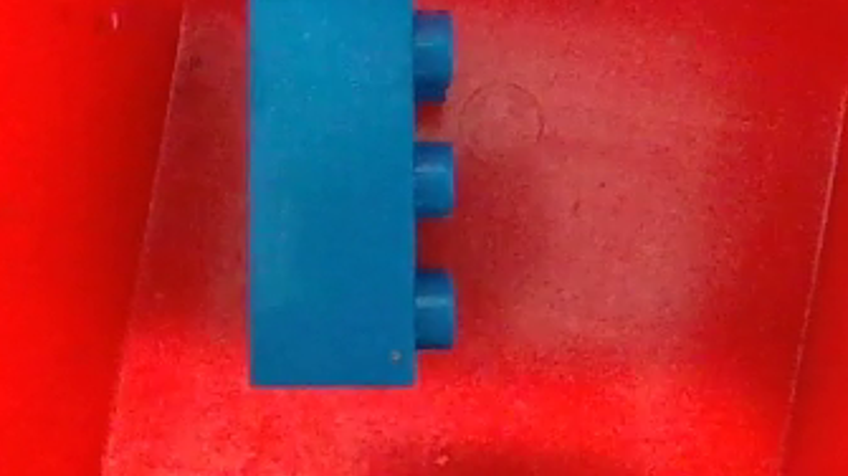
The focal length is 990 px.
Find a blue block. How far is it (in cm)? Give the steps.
Location: (345, 59)
Edge pixels: (249, 179), (451, 179)
Size in pixels = 451 - 249 = 202 px
Actual size: about 2.3 cm
Distance = focal length * actual size / size in pixels = 990 * 2.3 / 202 = 11.3 cm
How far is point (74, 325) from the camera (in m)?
0.125
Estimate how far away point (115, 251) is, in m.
0.135
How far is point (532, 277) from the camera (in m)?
0.144
